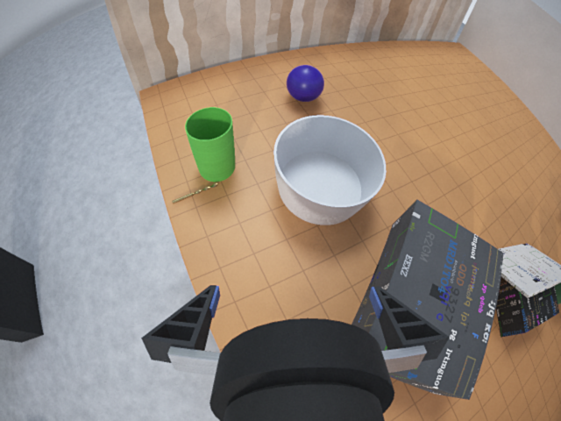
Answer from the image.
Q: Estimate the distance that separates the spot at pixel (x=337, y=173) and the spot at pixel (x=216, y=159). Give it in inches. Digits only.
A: 6
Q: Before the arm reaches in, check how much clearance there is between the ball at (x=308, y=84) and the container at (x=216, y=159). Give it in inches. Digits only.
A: 5
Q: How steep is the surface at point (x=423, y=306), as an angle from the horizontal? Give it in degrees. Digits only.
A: 0
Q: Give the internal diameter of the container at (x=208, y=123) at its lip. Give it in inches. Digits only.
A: 2
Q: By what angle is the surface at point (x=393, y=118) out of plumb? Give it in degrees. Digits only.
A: 90
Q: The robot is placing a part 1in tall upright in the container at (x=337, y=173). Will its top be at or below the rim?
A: Yes.
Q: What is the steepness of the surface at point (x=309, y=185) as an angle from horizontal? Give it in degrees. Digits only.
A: 0
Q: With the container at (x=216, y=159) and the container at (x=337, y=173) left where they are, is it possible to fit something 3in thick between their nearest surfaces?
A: No.
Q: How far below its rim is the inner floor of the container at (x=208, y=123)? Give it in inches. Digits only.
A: 3
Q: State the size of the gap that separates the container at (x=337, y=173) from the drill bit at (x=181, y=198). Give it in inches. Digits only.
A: 3
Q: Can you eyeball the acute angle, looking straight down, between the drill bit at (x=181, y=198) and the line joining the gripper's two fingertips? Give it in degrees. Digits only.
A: 28
